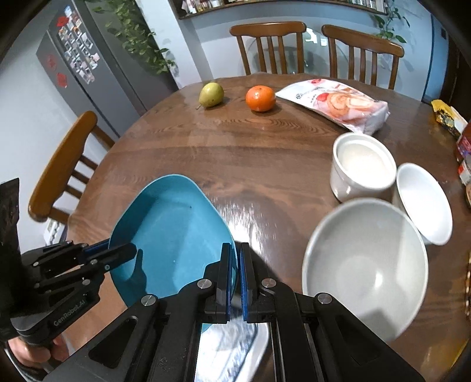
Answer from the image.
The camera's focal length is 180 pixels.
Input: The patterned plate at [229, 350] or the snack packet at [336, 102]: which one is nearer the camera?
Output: the patterned plate
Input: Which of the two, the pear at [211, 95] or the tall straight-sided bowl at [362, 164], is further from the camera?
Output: the pear
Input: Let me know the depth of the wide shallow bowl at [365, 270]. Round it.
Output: ~17 cm
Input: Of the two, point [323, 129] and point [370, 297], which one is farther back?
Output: point [323, 129]
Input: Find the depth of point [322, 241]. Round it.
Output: ~15 cm
